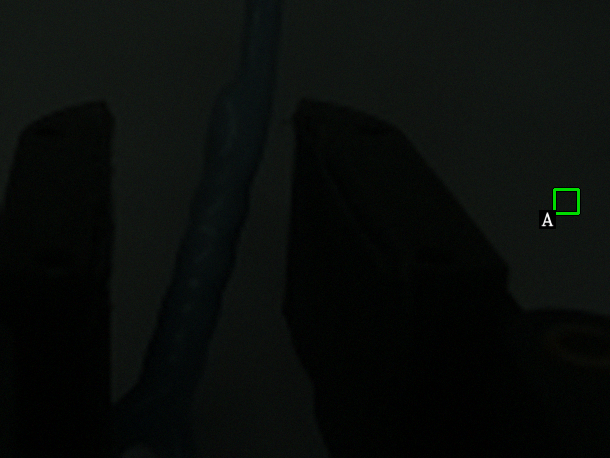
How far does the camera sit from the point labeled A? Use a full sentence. Seen from the camera, the point labeled A lies at a depth of 12.5 cm.
